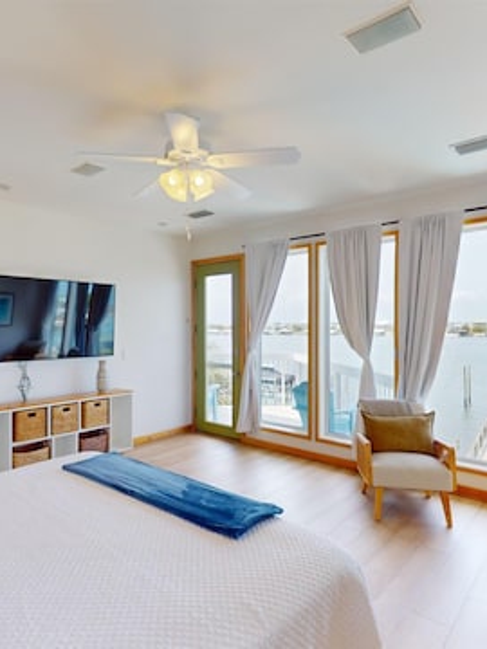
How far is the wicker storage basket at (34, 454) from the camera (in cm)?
390.2
